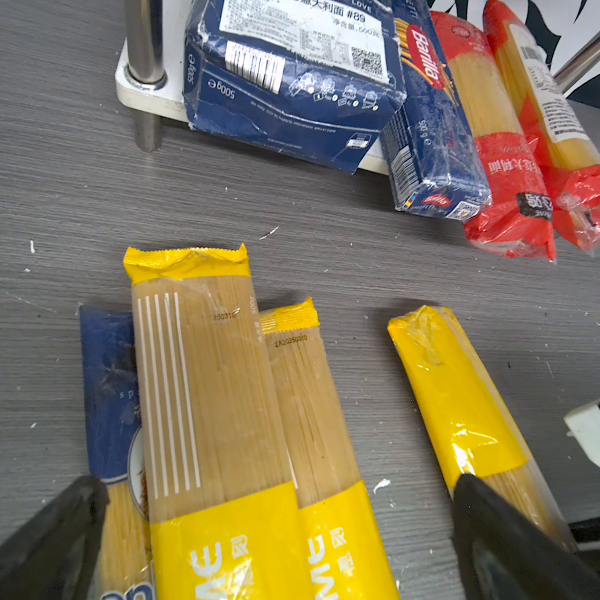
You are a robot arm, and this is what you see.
- If I add a logo on one half, which half makes it overlap the part of the dark-blue ankara bag seen at (109, 385), right or left?
a: right
b: left
- b
- To slide the dark-blue ankara bag seen at (109, 385) to the nearest side edge of the photo, which way should it move, right or left?
a: left
b: right
- a
